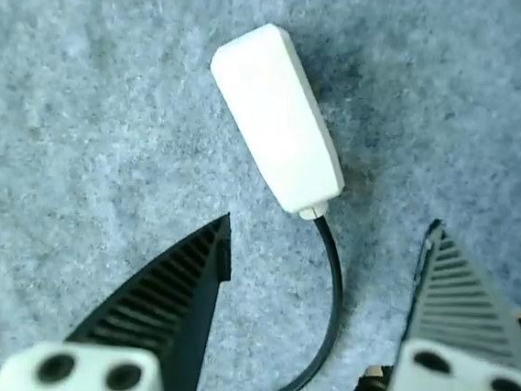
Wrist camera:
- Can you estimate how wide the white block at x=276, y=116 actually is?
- 2.2 centimetres
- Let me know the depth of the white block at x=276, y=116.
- 10.7 centimetres
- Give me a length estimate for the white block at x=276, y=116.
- 5.6 centimetres
